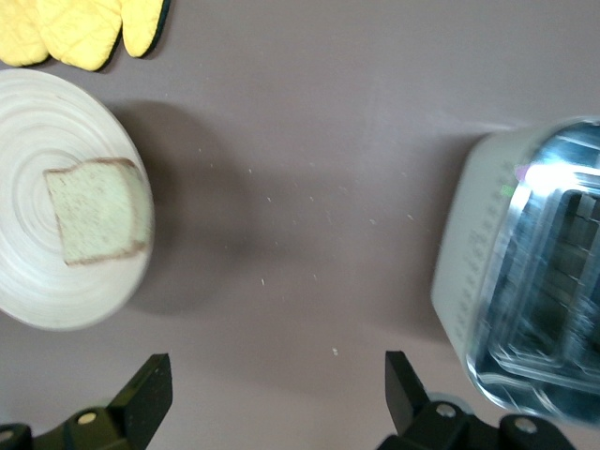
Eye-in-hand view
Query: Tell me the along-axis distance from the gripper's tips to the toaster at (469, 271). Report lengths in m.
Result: around 0.177 m
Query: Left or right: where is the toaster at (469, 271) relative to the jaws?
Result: right
